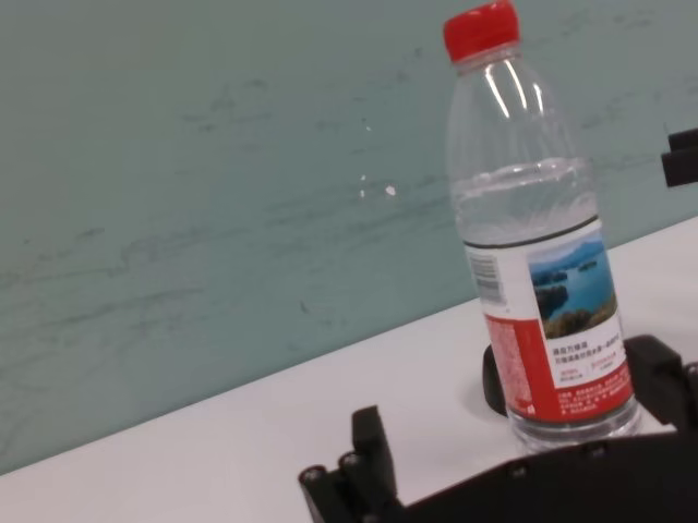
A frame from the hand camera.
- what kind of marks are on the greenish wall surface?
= It has dark smudgy scuff streaks and a few small pale chips.
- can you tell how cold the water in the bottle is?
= No, the photo can't show the temperature of the water.
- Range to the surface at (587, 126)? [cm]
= 63.2
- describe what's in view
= A clear plastic bottle with a red cap and a red and white label stands on a white surface between black gripper parts, with a scuffed grey-green wall behind it.
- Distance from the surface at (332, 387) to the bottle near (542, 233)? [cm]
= 27.4
